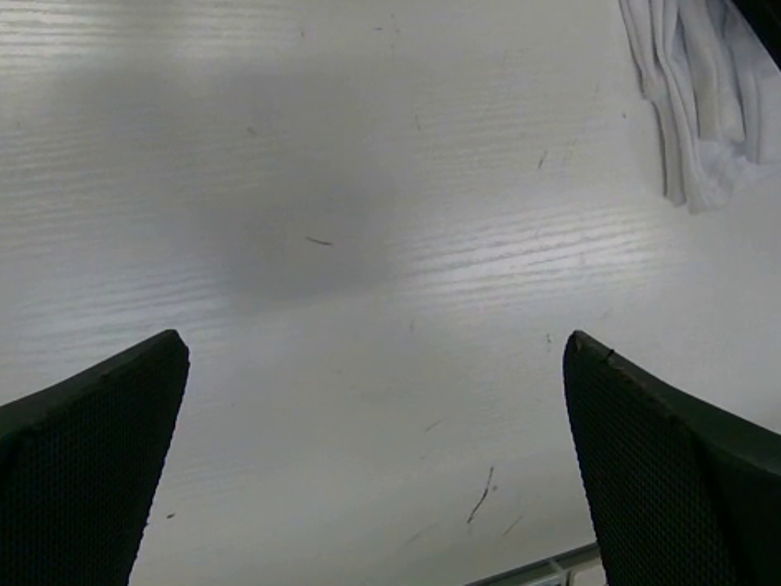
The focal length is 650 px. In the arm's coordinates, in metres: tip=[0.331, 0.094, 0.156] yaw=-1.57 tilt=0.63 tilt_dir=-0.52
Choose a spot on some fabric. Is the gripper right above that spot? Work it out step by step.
Fabric: at (737, 120)
Where the gripper would land: (271, 199)
Error right in the image ≈ 0.251 m
Error up in the image ≈ 0.024 m
Image right, in the arm's axes = (cos(yaw), sin(yaw)) = (cos(-1.57), sin(-1.57)) = (0.001, -1.000)
Image up, in the arm's axes = (-sin(yaw), cos(yaw)) = (1.000, 0.001)
Move = error right × image right + error up × image up = 0.251 × (0.001, -1.000) + 0.024 × (1.000, 0.001) = (0.024, -0.251) m
Target = tip + move = (0.331, 0.094) + (0.024, -0.251) = (0.355, -0.157) m
Length of the move = √(0.024² + (-0.251)²) = 0.252 m
Lined up (within 0.02 m)? 0.252 ≥ 0.02, so no
